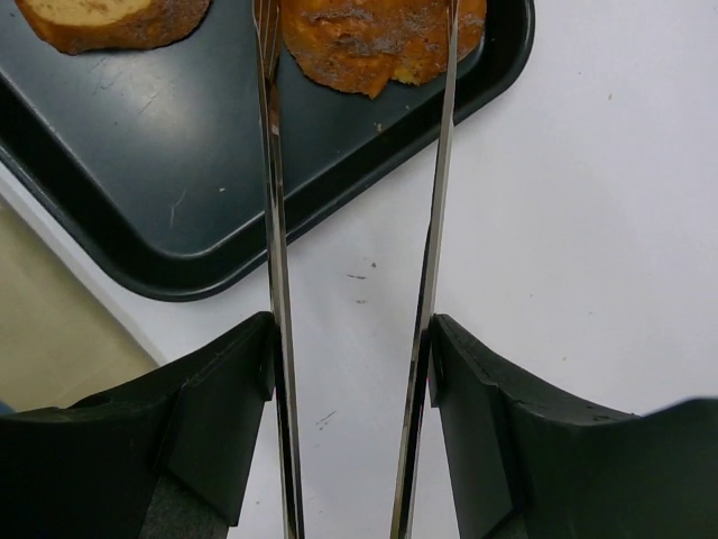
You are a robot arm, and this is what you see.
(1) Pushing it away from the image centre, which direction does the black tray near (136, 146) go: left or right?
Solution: left
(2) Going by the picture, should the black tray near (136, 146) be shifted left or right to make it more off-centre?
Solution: left
